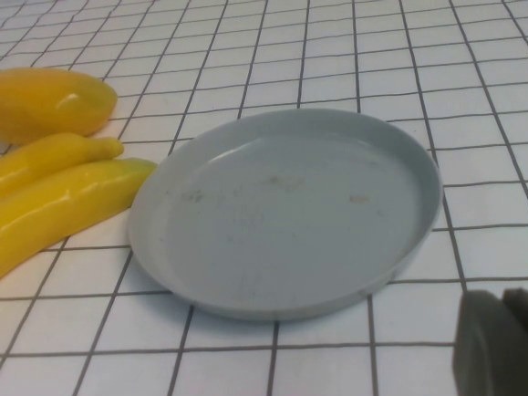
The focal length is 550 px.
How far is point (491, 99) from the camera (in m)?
0.408
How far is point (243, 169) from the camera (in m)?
0.378
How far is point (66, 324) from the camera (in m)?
0.298
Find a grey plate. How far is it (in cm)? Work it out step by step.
Pixel: (284, 214)
Edges: (129, 224), (440, 205)
Size in the image = √((440 − 129)² + (224 − 205)²) = 312 px
Actual size ≈ 18.2 cm
Depth = focal length × actual size ÷ size in the image = 550 × 18.2 ÷ 312 = 32.1 cm
